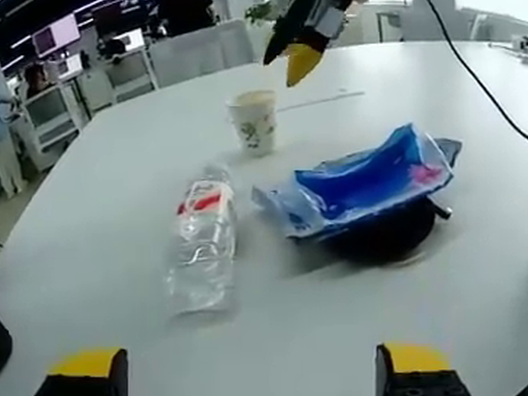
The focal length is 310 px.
How much is the width of the cup near (252, 115)? Roughly is fine.
60 mm
Which of the monitor near (61, 32) and the blue tissue pack near (326, 200) is the camera farther from?
the monitor
The cup near (252, 115) and the bottle near (201, 277): which is further from the camera?
the cup
